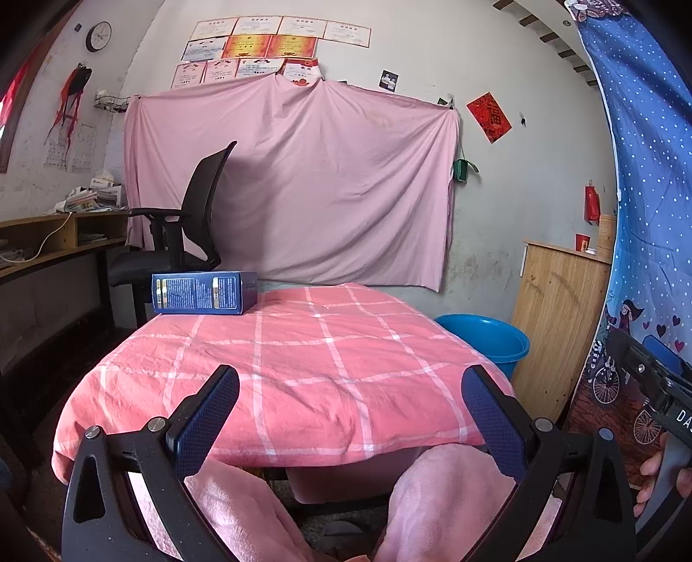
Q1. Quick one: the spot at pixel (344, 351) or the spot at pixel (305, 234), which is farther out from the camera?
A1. the spot at pixel (305, 234)

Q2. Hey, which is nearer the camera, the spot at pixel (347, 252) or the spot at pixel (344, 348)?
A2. the spot at pixel (344, 348)

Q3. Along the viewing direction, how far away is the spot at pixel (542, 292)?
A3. 78.7 cm

